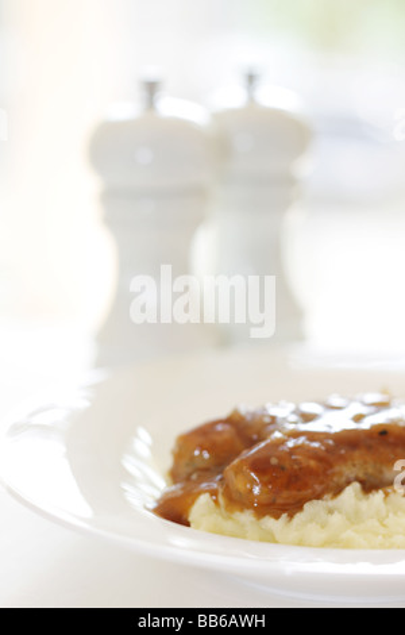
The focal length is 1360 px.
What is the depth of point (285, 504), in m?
0.47
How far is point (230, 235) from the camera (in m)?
0.69
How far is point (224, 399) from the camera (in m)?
0.59
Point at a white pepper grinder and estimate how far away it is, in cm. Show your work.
Position in the image: (150, 219)
Opposite edges: (142, 360), (155, 79)
Span in the image = √((155 - 142)² + (360 - 79)²) = 281 px
True span ≈ 13.5 cm
Depth = focal length × true span / span in the image = 1360 × 13.5 / 281 = 65.3 cm
